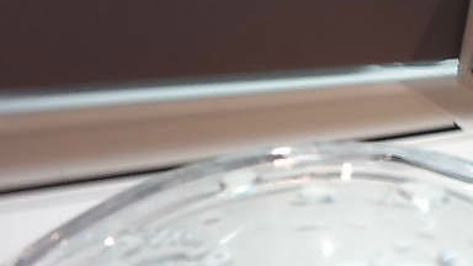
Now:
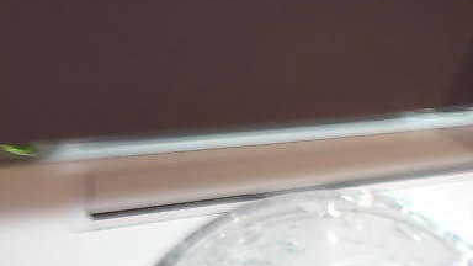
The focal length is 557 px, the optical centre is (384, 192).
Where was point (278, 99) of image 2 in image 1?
[227, 47]
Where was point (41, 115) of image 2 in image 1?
out of view
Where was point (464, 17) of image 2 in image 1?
out of view
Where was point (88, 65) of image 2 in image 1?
out of view
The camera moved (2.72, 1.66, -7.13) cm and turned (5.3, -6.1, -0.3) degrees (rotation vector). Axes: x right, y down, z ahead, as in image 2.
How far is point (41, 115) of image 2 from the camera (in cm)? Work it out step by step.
Match in image 1: out of view, so can't triangulate
Depth by eye ≈ 51.2 cm
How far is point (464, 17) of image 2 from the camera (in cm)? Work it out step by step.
Match in image 1: out of view, so can't triangulate
Depth by eye ≈ 64.3 cm
